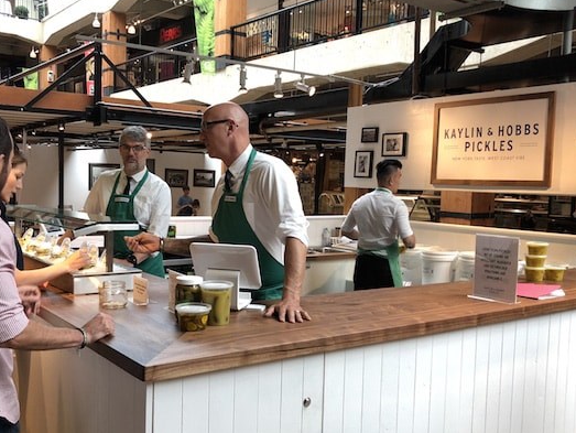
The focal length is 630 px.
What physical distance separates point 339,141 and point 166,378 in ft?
34.6

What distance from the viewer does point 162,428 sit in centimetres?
172

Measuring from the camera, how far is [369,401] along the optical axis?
2196 mm

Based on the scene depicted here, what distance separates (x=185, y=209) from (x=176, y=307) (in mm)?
10332

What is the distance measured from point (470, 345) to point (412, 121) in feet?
12.5

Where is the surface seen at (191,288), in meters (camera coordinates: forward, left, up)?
(2.14, 0.33, -0.25)

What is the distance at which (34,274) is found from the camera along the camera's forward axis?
2.35m

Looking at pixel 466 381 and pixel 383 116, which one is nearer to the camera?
pixel 466 381

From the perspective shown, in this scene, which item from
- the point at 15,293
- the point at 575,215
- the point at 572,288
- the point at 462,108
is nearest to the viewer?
the point at 15,293

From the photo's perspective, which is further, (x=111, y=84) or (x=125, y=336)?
(x=111, y=84)

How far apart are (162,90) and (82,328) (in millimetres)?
13990

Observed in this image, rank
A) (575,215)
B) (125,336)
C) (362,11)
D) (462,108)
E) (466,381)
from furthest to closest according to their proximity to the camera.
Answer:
(362,11) > (575,215) > (462,108) > (466,381) > (125,336)

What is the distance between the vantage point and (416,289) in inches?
120

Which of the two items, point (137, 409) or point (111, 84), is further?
point (111, 84)

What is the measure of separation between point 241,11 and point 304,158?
17.0 feet

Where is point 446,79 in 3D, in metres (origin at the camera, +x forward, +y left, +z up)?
(6.02, -1.49, 1.28)

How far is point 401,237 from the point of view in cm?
479

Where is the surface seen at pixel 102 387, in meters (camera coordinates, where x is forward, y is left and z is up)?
(2.01, 0.60, -0.55)

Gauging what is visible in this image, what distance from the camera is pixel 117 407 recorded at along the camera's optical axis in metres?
1.88

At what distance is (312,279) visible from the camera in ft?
20.5

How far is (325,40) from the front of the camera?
11273 mm

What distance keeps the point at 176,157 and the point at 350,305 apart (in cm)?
1303

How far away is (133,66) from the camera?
18.0 m
